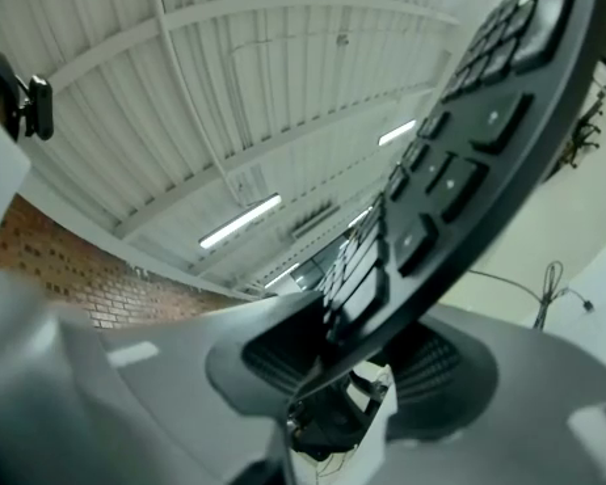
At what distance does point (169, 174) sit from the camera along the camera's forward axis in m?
1.883

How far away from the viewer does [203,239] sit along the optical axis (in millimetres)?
2404

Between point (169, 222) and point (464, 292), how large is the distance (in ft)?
11.950

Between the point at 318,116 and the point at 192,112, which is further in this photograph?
the point at 318,116

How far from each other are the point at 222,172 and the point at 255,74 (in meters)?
1.024

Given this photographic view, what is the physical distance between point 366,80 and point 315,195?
2341mm

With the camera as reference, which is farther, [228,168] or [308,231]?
[308,231]

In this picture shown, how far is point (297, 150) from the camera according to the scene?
8.741 feet

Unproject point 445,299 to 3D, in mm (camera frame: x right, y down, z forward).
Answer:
(1777, 828, 2159)

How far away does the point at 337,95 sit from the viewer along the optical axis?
2138mm

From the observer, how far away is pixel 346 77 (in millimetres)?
1941

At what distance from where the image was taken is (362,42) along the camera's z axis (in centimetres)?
152.4

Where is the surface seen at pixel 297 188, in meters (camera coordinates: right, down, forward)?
(-0.127, -0.969, 3.517)

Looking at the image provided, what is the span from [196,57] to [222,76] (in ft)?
0.949

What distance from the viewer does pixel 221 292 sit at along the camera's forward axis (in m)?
3.922

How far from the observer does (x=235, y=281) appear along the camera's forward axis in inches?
183.64

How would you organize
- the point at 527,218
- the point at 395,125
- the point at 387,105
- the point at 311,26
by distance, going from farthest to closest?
1. the point at 395,125
2. the point at 387,105
3. the point at 527,218
4. the point at 311,26

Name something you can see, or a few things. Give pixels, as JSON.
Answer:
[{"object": "keyboard", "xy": [482, 148]}]
